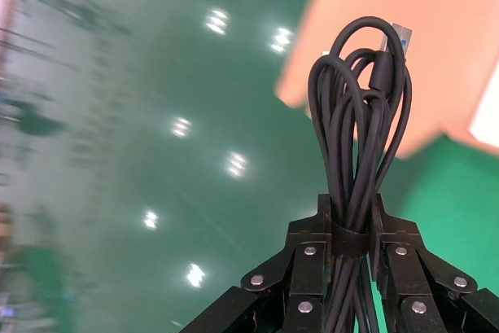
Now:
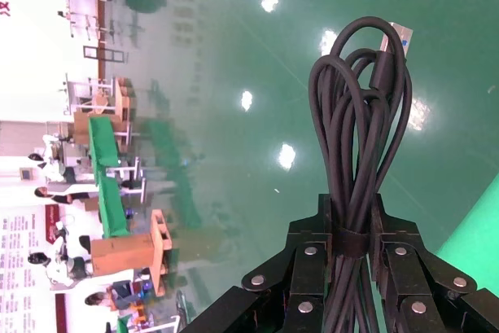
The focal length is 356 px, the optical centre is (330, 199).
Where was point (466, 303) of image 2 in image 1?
on the gripper
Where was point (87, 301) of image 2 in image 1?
out of view
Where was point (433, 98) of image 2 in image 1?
hidden
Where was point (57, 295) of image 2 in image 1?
out of view
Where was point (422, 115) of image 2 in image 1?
hidden
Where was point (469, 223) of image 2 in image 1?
out of view
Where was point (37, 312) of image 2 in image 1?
out of view
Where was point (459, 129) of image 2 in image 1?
hidden
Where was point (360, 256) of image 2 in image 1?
on the gripper
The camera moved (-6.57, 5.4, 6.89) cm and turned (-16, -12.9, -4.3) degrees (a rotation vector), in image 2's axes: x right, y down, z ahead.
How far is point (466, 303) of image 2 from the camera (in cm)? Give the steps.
Match in image 1: it moves with the camera, so can't triangulate
Estimated depth: about 10.1 cm
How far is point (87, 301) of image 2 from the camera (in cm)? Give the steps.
Match in image 1: out of view, so can't triangulate
Estimated depth: about 383.4 cm
